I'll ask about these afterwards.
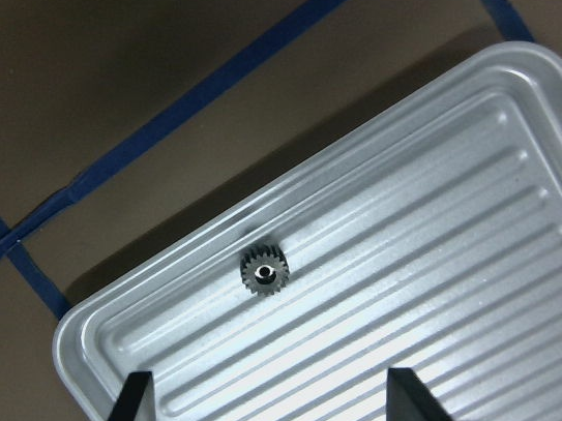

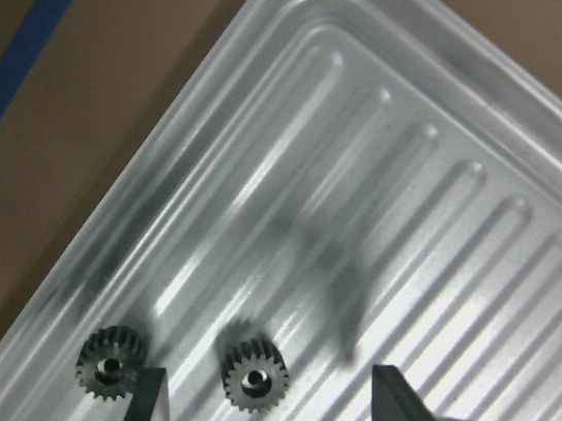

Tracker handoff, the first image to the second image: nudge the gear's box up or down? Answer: down
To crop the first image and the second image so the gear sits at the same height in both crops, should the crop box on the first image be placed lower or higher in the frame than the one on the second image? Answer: higher
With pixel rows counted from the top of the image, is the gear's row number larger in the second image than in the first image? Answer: yes
